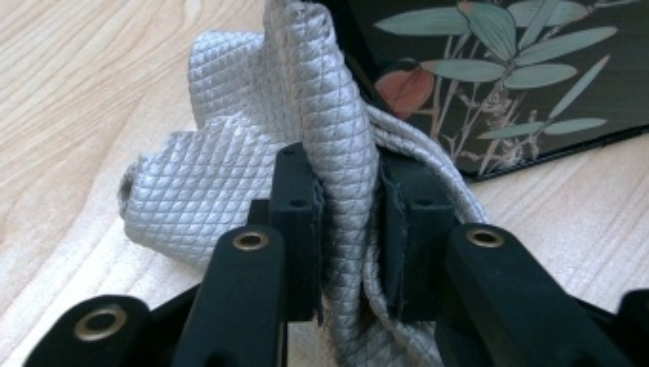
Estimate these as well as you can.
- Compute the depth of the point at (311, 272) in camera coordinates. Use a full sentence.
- In this image, the depth of the point at (311, 272) is roughly 7.8 cm.
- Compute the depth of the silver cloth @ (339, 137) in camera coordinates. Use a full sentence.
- In this image, the depth of the silver cloth @ (339, 137) is roughly 8.2 cm.
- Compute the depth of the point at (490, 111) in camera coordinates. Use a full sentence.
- In this image, the depth of the point at (490, 111) is roughly 10.8 cm.
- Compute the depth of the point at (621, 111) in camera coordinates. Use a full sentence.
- In this image, the depth of the point at (621, 111) is roughly 11.9 cm.
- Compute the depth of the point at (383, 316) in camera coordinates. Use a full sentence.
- In this image, the depth of the point at (383, 316) is roughly 8.5 cm.
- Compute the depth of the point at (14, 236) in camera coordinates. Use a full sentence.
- In this image, the depth of the point at (14, 236) is roughly 12.9 cm.
